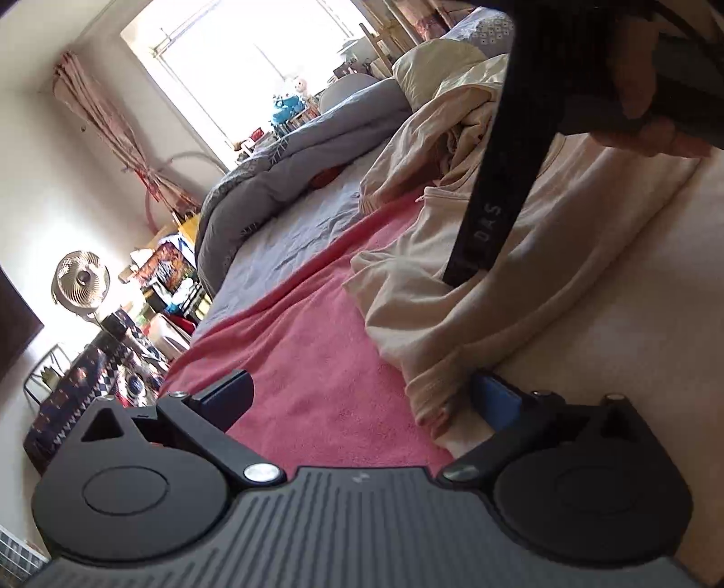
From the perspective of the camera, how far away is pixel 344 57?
2027mm

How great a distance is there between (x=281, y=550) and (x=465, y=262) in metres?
0.132

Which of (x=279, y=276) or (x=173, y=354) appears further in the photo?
(x=173, y=354)

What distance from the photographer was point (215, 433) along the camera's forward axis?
74 millimetres

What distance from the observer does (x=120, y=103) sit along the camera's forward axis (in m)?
1.719

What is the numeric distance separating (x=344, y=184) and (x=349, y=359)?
0.570 meters

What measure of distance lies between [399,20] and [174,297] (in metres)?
2.164

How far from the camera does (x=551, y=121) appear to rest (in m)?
0.092

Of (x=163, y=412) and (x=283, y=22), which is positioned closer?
(x=163, y=412)

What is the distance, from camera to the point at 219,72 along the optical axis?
2.329m

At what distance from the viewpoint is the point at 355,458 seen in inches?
5.93

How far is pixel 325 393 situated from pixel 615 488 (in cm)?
17.9

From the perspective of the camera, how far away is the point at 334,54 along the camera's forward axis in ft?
7.202

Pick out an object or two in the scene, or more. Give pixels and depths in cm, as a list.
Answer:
- sleeve cuff [430, 398]: 13.6 cm
- shirt [566, 281]: 14.1 cm

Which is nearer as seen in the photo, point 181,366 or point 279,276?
point 181,366

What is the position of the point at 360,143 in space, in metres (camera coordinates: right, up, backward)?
(-0.008, 0.400, -0.830)

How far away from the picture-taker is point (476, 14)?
0.878 meters

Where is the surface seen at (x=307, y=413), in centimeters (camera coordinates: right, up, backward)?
(-3.5, -7.4, -19.9)
